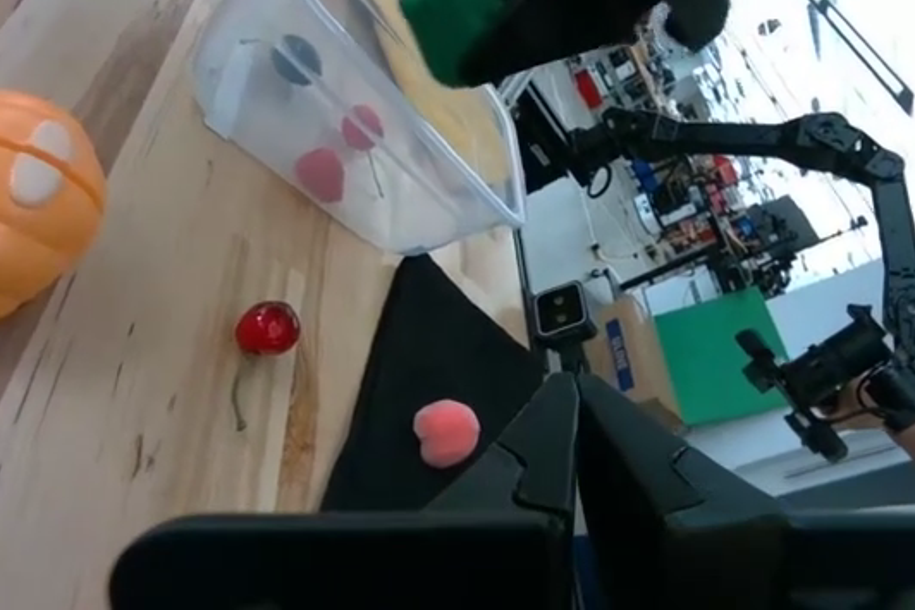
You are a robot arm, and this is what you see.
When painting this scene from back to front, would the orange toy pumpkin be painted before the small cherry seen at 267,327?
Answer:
no
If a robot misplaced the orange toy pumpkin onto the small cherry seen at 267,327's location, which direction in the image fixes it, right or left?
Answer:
left
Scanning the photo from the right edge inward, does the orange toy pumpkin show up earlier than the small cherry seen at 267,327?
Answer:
no
